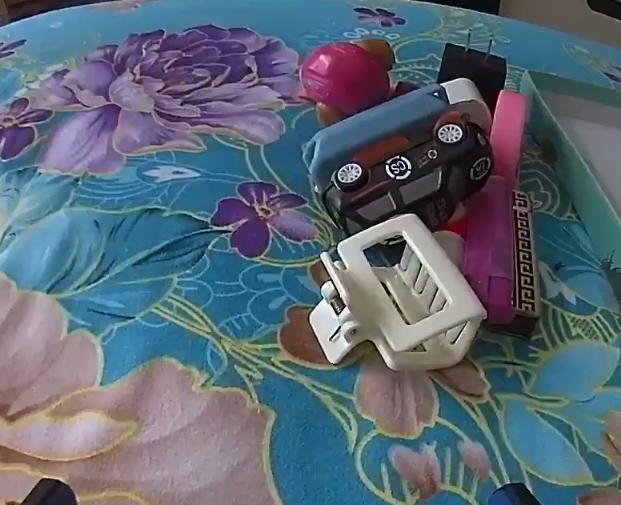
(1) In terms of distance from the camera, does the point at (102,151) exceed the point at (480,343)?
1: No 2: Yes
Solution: 2
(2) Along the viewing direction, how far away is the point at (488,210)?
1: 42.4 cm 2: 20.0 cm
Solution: 2
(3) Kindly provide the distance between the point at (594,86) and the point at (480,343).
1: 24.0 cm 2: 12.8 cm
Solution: 1
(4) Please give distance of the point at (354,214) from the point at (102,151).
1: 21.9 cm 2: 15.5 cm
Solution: 2
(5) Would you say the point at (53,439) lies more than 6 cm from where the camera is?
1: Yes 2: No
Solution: 1
